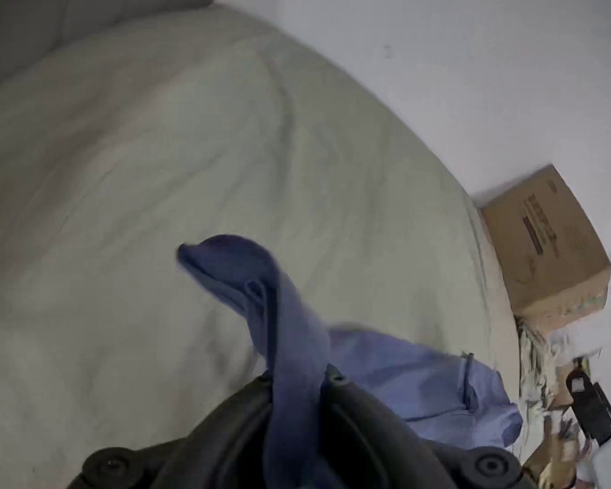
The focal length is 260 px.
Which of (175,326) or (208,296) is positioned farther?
(208,296)

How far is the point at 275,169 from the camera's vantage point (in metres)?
0.319

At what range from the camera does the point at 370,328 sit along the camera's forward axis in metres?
0.286

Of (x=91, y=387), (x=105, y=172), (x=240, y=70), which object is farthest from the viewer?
(x=240, y=70)

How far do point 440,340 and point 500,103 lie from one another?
97.1 cm

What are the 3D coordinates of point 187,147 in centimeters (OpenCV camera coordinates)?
(-13.1, -11.0, 25.5)

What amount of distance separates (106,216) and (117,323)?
92 mm

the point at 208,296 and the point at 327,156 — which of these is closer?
the point at 208,296

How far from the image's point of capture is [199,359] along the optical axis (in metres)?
0.171

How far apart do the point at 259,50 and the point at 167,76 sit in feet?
1.075

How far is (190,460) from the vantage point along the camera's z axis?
0.044m

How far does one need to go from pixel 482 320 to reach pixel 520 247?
2.172ft

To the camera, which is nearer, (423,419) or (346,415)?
(346,415)

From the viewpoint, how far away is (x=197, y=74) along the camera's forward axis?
0.328 meters

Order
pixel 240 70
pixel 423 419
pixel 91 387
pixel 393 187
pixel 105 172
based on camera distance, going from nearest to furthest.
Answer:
pixel 91 387 → pixel 105 172 → pixel 423 419 → pixel 240 70 → pixel 393 187

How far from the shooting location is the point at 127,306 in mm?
157

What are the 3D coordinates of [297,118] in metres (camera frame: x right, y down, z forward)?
(-0.013, -0.222, 0.421)

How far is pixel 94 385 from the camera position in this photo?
0.117m

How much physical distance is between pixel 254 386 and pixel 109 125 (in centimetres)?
29.5

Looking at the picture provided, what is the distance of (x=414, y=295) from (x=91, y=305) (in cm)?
40.3

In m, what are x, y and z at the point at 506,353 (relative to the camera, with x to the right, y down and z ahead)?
(0.605, 0.315, 0.566)

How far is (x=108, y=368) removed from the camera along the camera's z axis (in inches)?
5.07

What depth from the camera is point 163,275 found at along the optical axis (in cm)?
18.5
